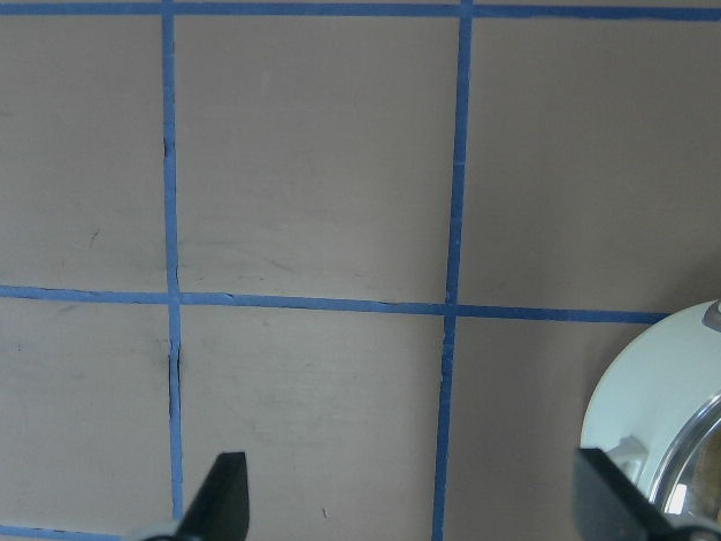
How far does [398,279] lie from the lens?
44.9 centimetres

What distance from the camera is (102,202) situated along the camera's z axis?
18.08 inches

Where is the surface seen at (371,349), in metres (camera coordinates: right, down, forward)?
(0.010, 0.068, 0.460)

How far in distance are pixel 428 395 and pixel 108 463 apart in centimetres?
30.3

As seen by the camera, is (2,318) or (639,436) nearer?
(639,436)

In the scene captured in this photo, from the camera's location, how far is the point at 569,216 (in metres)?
0.430

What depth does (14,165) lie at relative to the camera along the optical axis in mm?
461

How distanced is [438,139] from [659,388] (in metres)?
0.241

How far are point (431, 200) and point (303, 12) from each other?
0.182 m

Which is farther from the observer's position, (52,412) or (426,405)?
(52,412)

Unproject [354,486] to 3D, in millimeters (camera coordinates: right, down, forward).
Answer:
(-5, 194, 480)

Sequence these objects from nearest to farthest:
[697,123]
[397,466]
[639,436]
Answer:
[639,436], [697,123], [397,466]

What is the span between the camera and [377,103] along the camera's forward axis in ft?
1.406

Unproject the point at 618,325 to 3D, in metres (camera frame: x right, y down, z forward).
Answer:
(0.214, 0.045, 0.440)

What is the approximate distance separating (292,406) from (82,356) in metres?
0.196

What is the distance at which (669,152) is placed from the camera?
0.417 meters

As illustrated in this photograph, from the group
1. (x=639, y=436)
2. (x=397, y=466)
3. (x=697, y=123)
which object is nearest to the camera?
(x=639, y=436)

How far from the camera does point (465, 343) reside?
0.453 metres

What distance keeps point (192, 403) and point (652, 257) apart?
0.413m

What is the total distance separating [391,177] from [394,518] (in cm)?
30.4

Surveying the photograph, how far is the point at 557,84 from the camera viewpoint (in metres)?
0.416

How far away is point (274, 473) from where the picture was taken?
19.05 inches
